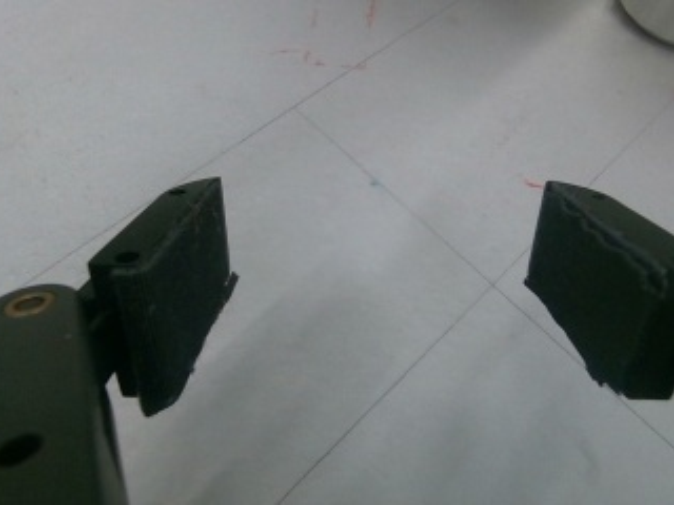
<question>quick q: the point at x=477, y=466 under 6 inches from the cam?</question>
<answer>Yes</answer>
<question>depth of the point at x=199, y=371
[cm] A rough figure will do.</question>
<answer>Around 12 centimetres</answer>
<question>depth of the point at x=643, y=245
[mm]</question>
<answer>Around 74 millimetres</answer>
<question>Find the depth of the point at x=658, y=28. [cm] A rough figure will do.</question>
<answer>Around 17 centimetres</answer>
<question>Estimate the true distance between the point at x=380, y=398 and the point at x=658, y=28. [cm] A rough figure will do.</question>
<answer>Around 18 centimetres</answer>
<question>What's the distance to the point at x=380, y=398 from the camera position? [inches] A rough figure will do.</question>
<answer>Around 5 inches</answer>
